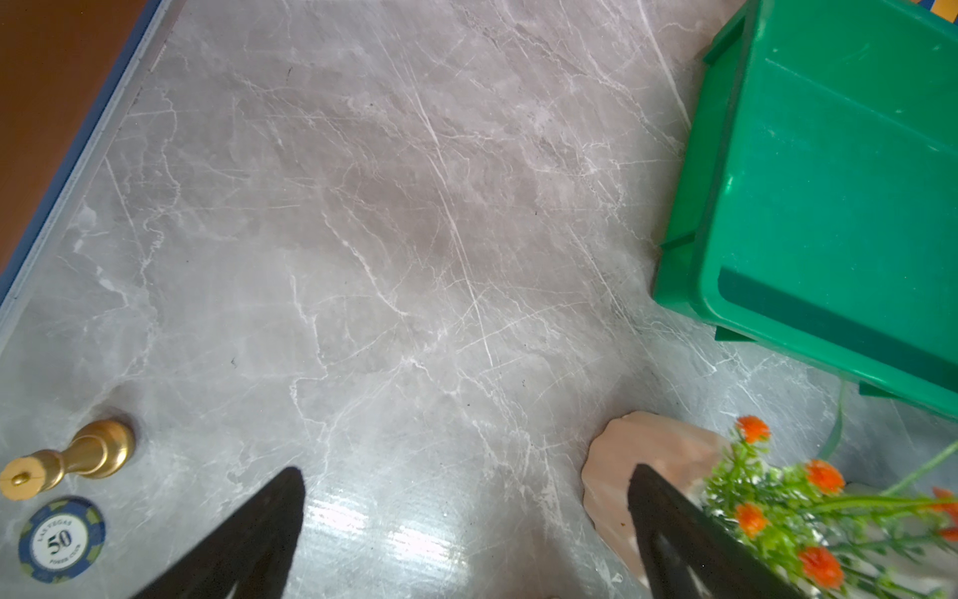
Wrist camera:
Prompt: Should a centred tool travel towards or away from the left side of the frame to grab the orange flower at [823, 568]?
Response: away from

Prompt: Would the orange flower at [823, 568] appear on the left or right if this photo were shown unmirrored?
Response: right

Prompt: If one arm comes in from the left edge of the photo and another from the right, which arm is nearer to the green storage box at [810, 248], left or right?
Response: right

